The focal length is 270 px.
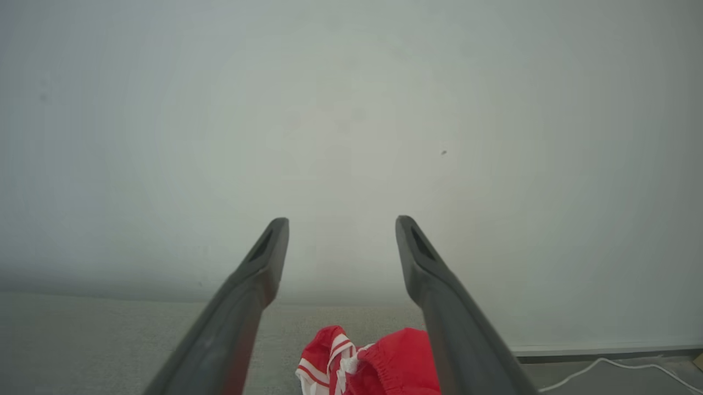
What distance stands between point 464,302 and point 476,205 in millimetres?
403

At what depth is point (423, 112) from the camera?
1.190 feet

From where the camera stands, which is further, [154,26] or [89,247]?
[89,247]

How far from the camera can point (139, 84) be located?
0.333 metres

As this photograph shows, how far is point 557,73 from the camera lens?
0.340 meters

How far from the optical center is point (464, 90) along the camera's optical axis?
350mm

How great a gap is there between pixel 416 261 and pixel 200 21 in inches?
14.95

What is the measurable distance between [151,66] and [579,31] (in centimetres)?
53.4

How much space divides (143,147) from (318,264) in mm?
316

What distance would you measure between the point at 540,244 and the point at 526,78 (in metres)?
0.279

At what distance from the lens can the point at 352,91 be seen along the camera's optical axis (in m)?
0.347

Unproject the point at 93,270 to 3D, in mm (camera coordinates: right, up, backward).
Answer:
(-470, -96, -473)

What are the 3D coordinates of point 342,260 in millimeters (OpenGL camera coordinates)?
(-16, -76, -483)

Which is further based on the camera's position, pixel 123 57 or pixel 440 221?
pixel 440 221

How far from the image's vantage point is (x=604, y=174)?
40.9 centimetres

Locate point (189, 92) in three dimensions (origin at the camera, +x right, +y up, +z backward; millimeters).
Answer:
(-209, 161, -341)

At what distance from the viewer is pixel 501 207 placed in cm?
43.4

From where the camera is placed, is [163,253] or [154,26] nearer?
[154,26]

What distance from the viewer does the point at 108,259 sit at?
18.14 inches

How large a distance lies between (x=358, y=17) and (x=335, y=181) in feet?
0.680

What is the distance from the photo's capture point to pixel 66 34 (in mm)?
300
